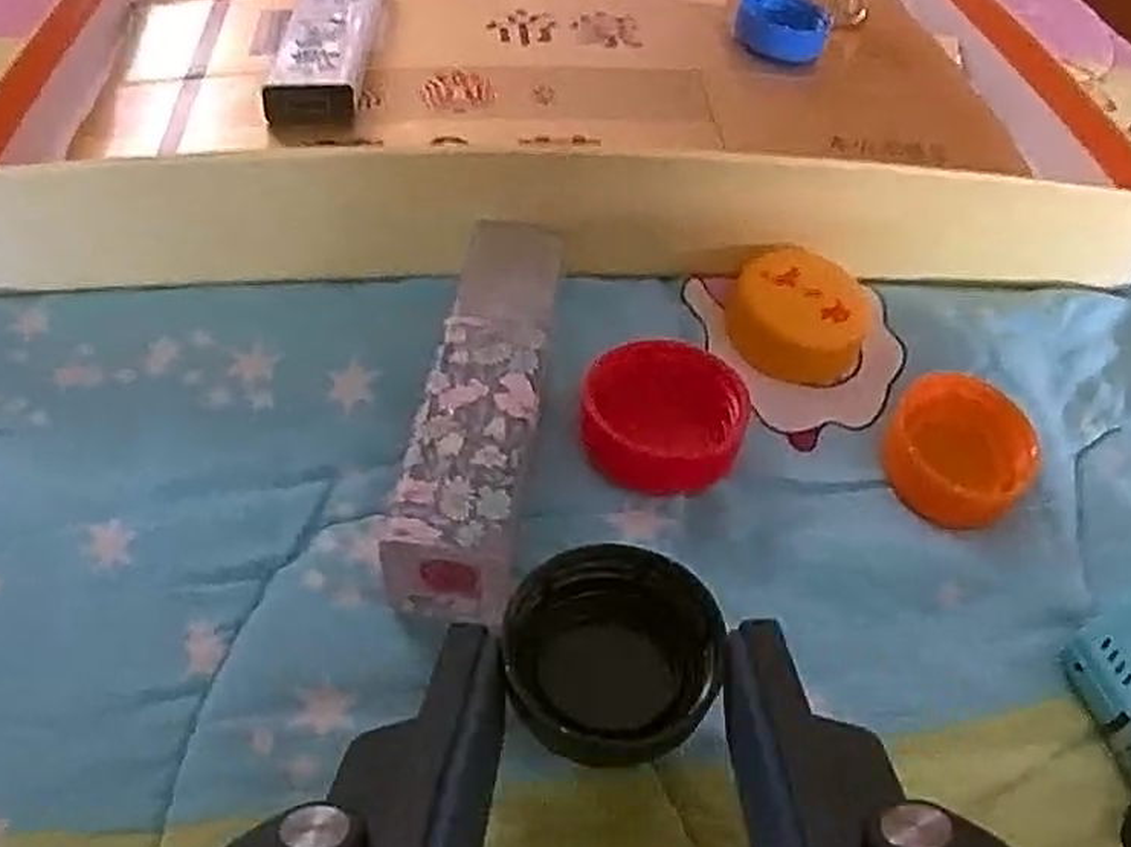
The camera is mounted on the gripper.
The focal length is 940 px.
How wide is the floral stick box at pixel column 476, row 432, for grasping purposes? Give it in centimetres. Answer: ~2.0 centimetres.
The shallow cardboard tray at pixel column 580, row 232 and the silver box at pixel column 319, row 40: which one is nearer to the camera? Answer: The shallow cardboard tray.
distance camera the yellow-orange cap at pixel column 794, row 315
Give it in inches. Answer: ~7.4 inches.
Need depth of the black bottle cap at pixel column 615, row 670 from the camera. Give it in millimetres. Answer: ~126 millimetres.
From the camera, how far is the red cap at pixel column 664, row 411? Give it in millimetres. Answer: ~174 millimetres.
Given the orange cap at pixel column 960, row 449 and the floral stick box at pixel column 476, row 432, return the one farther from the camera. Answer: The orange cap.
